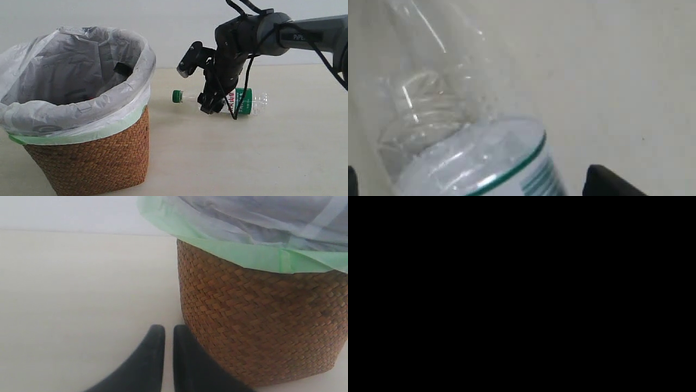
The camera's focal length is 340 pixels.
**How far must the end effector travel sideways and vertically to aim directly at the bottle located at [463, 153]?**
Left: 0.1 inches and up: 0.6 inches.

